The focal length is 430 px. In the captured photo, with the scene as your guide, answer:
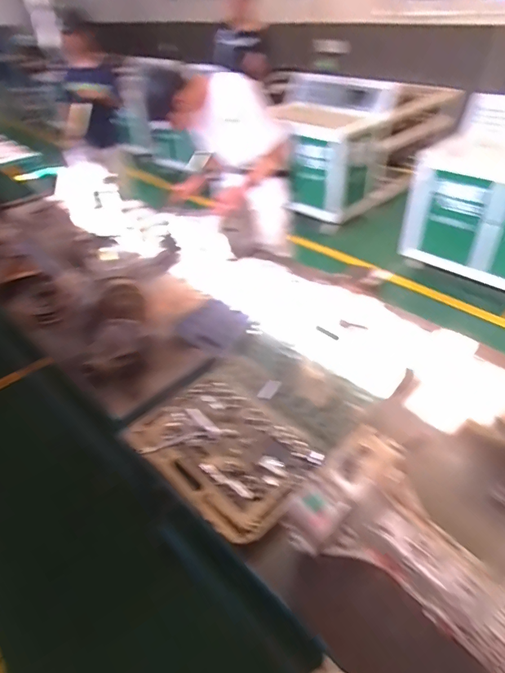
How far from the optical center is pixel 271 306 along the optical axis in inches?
75.88

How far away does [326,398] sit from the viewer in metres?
1.16

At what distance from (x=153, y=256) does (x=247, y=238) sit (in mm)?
476

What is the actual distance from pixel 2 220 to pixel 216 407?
5.880 feet

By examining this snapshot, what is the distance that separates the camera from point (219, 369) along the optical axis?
1.31 meters

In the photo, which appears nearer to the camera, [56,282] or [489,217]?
[56,282]

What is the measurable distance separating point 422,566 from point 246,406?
1.957ft

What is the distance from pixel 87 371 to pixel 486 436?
1.11 metres

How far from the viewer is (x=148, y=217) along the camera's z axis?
7.557ft

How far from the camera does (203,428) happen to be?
114.5 cm

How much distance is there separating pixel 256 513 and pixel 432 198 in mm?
2371

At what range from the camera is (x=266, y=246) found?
212.7cm

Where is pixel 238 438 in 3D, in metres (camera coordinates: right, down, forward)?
(-0.037, 0.270, 1.136)

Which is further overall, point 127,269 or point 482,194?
point 482,194

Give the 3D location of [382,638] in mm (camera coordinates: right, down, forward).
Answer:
(242, 563, 795)

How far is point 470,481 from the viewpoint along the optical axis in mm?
1115

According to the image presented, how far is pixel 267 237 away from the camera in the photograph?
2.25 meters

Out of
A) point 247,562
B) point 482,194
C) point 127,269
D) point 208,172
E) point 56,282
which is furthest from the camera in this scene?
point 482,194

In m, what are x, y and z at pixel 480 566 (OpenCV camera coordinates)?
(0.400, 0.404, 0.749)

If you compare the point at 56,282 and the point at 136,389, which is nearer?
the point at 136,389

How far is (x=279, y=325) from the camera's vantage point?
6.200 feet

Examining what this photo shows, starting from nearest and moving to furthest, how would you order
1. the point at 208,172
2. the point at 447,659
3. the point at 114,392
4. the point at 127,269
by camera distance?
the point at 447,659 → the point at 114,392 → the point at 127,269 → the point at 208,172

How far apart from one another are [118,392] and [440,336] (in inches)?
38.61
